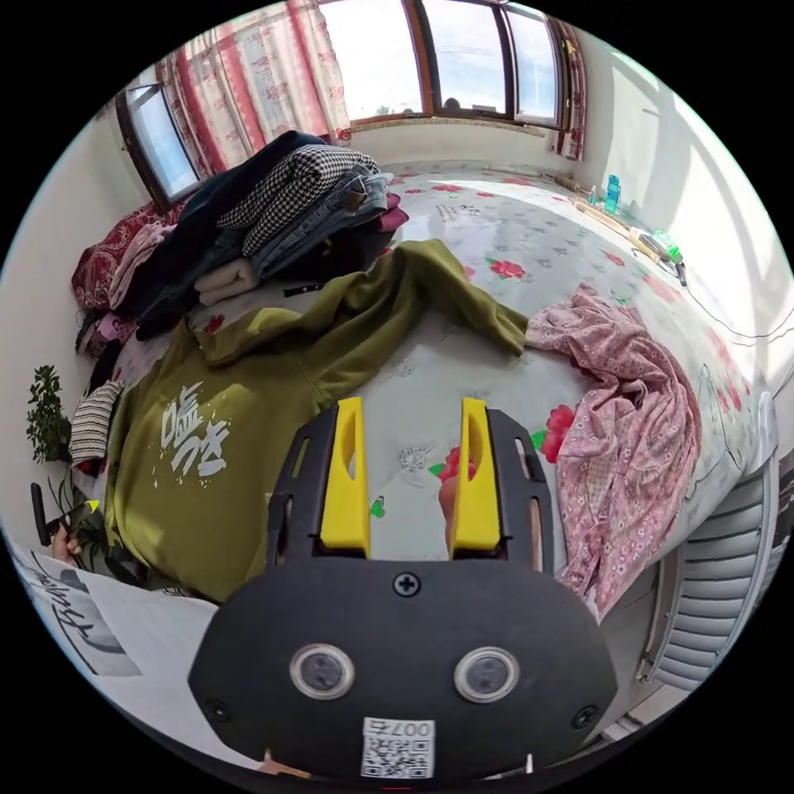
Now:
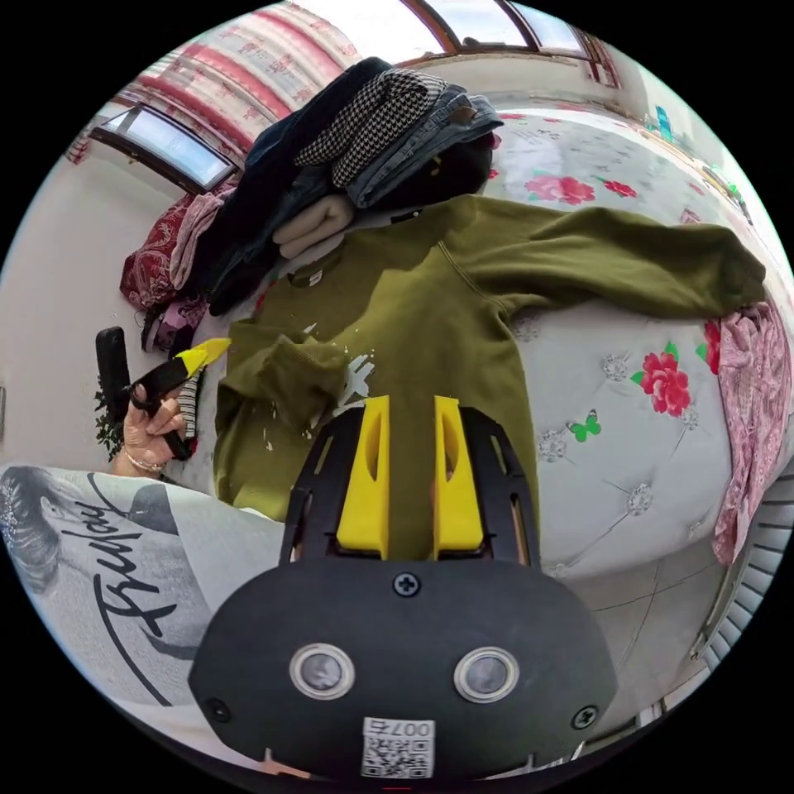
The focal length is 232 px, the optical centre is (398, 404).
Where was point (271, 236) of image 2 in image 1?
[193, 283]
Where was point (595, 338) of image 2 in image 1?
[401, 431]
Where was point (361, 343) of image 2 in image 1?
[224, 411]
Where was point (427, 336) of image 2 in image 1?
[264, 416]
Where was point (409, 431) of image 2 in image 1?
[241, 493]
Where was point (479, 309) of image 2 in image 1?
[303, 399]
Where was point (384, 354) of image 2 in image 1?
[237, 425]
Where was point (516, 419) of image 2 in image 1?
hidden
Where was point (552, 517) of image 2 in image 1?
hidden
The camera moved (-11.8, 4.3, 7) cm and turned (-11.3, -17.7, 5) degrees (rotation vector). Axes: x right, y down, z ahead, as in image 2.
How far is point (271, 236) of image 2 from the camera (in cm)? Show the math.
Match in image 1: (193, 283)
Lens distortion: too large to triangulate
Estimated depth ≈ 42.5 cm
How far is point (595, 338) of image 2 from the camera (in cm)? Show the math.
Match in image 1: (401, 431)
Lens distortion: too large to triangulate
Estimated depth ≈ 18.4 cm
